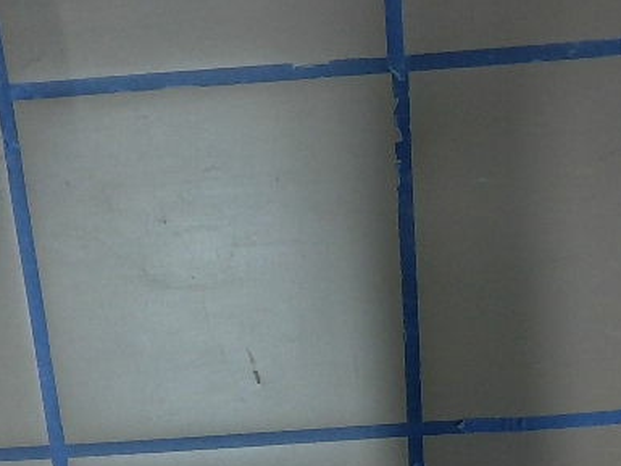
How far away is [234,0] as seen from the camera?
44.2 centimetres

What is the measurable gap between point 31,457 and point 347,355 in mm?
226

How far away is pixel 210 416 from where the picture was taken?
0.499 m

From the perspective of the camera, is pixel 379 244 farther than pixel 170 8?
Yes

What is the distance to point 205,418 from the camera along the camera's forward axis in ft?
1.637

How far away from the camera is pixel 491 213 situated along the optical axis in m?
0.469

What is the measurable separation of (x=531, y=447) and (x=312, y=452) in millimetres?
148

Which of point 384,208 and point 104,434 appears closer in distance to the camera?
point 384,208

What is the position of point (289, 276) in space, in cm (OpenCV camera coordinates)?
(-1.3, 2.8, 47.8)

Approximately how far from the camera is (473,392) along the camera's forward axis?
494 millimetres

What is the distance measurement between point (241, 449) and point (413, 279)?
16.4cm

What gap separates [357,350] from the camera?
19.22 inches

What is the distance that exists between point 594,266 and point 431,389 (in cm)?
13.1

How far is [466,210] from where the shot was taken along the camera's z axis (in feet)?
1.536

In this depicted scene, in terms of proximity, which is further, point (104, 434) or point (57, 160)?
point (104, 434)

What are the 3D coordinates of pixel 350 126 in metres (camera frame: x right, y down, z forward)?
(0.025, -0.065, 0.458)

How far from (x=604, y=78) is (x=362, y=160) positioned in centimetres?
15.3

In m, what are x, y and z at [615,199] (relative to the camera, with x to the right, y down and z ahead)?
(0.190, -0.021, 0.466)

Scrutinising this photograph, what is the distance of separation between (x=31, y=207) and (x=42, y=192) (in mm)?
12

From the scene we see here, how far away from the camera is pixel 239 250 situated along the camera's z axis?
475 mm

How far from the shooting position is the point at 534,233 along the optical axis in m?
0.471
